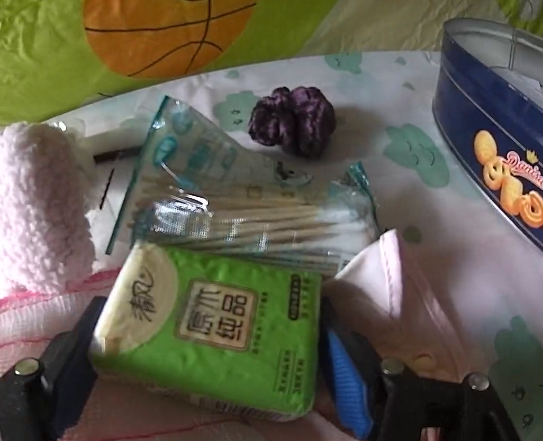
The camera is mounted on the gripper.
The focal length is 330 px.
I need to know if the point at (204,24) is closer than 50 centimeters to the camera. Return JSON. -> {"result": true}
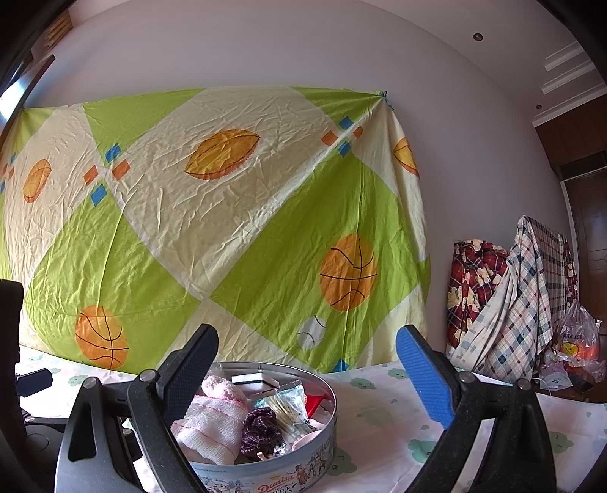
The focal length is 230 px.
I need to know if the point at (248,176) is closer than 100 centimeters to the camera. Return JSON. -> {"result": true}
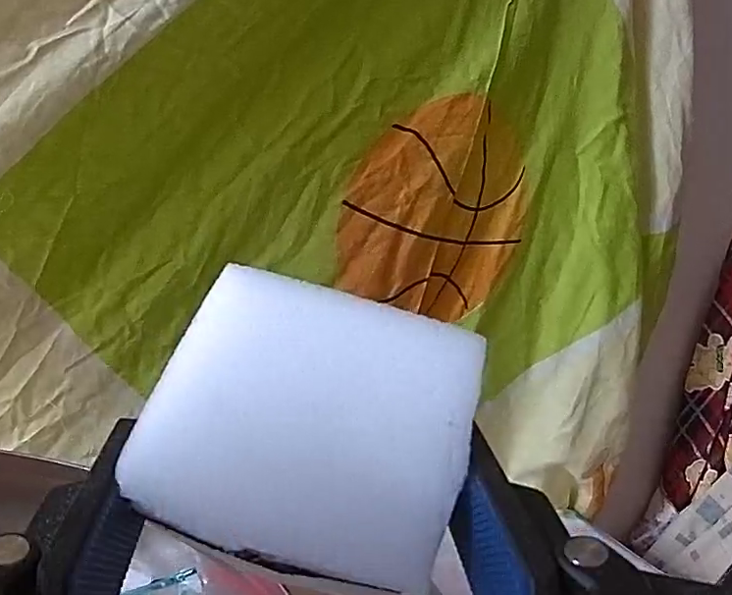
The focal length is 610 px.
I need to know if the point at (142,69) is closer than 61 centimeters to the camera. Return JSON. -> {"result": true}
